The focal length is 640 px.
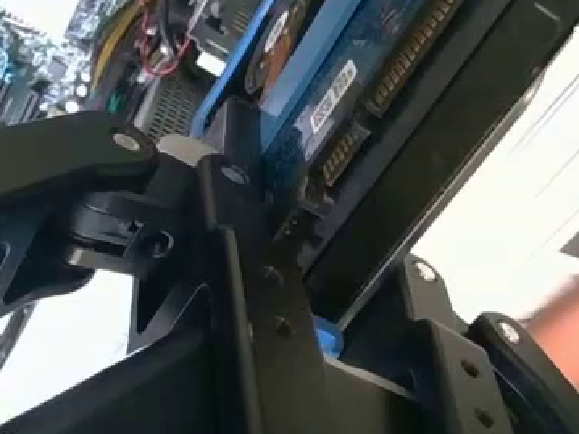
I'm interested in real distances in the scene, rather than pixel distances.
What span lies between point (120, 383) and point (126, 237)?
0.037 m

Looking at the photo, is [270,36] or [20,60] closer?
[270,36]

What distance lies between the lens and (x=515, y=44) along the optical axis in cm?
9.8

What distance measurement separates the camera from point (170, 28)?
1.139ft

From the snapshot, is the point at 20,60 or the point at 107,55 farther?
the point at 20,60

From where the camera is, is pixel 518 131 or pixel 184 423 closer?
pixel 184 423

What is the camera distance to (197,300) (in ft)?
0.306

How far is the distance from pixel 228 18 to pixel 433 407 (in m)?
0.224

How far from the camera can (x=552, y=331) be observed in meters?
0.690

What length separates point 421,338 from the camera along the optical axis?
102mm

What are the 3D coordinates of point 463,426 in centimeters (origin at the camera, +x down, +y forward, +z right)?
(2.7, 8.3, 2.2)

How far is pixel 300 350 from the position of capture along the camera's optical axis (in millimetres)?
82

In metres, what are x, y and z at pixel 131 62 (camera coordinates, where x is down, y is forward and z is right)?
(-0.101, 0.409, -0.103)

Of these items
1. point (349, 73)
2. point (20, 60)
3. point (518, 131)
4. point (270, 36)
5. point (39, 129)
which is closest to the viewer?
point (39, 129)

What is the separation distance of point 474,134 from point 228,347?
54 mm

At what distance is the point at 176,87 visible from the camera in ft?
1.239

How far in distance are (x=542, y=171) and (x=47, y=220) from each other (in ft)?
1.550

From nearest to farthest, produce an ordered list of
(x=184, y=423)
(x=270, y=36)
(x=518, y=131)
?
1. (x=184, y=423)
2. (x=270, y=36)
3. (x=518, y=131)

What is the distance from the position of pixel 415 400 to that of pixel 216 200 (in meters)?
0.043

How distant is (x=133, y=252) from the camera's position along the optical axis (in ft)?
0.355

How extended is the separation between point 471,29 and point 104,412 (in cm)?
7.6

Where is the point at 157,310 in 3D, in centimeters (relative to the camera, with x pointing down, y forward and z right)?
(1.6, 10.9, -2.3)

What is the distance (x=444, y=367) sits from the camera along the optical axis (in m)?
0.093
